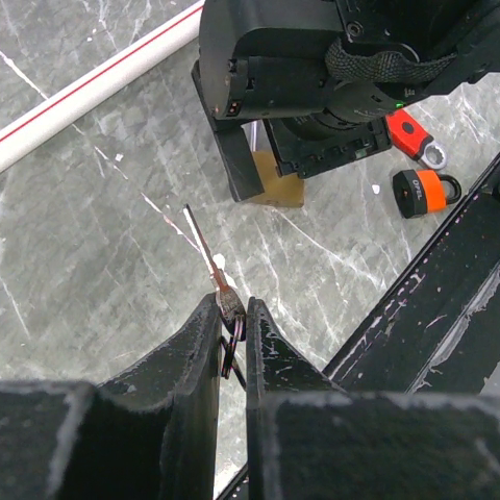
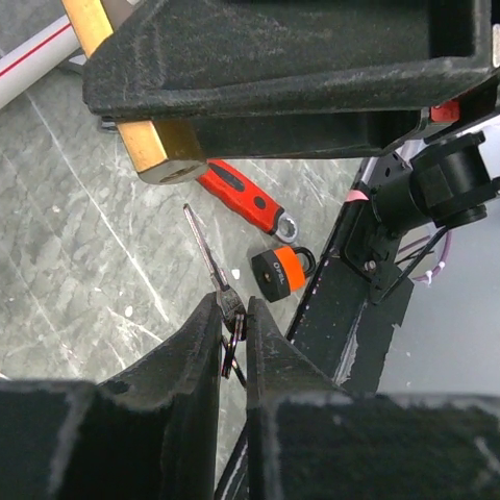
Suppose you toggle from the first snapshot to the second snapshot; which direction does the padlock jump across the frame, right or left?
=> left
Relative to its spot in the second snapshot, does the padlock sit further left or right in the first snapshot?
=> right
